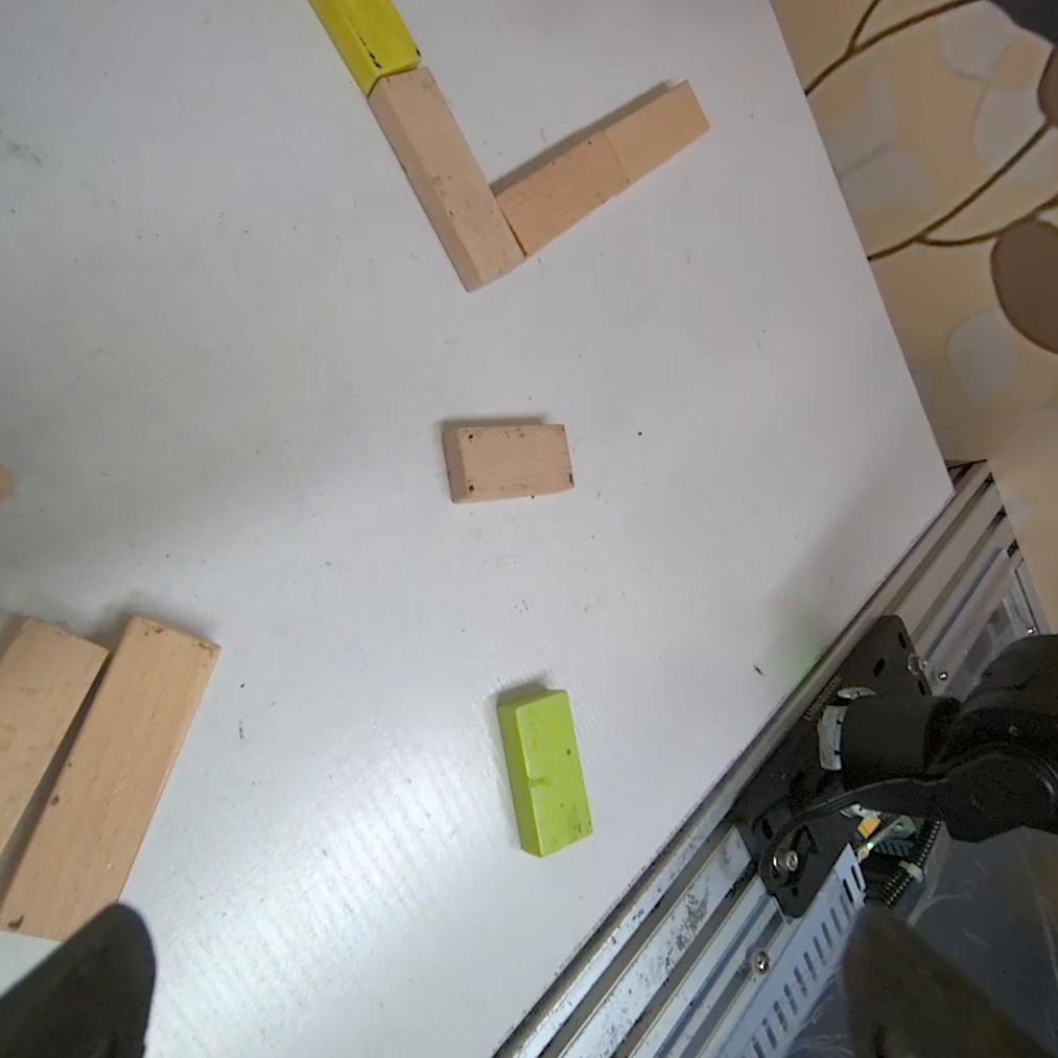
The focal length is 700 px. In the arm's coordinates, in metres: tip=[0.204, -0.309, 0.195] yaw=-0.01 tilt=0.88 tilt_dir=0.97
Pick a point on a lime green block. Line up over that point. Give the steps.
Lime green block: at (540, 744)
Spot straight below the gripper: (210, 809)
Offset right in the image ≈ 0.127 m
Offset up in the image ≈ 0.018 m
Image right, in the arm's axes = (cos(yaw), sin(yaw)) = (cos(-0.01), sin(-0.01)) = (1.000, -0.010)
Image up, in the arm's axes = (-sin(yaw), cos(yaw)) = (0.010, 1.000)
Move = offset right × image right + offset up × image up = 0.127 × (1.000, -0.010) + 0.018 × (0.010, 1.000) = (0.127, 0.017) m
New position = tip + move = (0.204, -0.309) + (0.127, 0.017) = (0.331, -0.292) m
Distance to move = √(0.127² + 0.017²) = 0.128 m
Lined up before the move (within 0.02 m)? 0.128 ≥ 0.02, so no
